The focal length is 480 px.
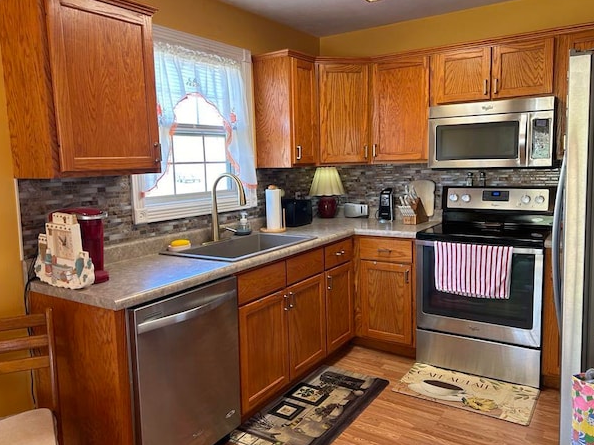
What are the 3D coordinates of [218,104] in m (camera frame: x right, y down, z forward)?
(-0.50, -0.76, 3.05)

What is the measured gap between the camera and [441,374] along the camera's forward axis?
2.99m

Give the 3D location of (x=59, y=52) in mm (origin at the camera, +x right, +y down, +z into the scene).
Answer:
(-925, -662, 1852)

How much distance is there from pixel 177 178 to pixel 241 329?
41.5 inches

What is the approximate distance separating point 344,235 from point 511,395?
4.43 feet

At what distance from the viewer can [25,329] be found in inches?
82.6

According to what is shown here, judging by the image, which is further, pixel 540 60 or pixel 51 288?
pixel 540 60

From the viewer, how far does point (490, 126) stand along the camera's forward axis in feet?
9.90

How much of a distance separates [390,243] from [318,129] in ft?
3.29

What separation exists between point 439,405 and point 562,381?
1.03 metres

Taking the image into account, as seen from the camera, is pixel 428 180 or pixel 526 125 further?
pixel 428 180

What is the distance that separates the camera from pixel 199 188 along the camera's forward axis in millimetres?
2992

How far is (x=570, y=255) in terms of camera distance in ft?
5.34

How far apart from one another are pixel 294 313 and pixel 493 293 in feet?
3.85

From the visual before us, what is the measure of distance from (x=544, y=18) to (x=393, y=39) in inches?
41.2

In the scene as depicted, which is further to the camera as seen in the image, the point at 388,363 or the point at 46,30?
the point at 388,363

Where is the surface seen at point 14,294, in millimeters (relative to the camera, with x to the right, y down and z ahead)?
(-1212, 309, 2039)

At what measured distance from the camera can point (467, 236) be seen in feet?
9.41

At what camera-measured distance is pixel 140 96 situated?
217cm

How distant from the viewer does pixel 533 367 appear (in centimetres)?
277

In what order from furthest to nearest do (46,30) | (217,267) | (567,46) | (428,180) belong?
1. (428,180)
2. (567,46)
3. (217,267)
4. (46,30)

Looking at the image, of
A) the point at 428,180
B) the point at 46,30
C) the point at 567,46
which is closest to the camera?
the point at 46,30

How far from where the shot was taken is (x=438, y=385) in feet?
9.33
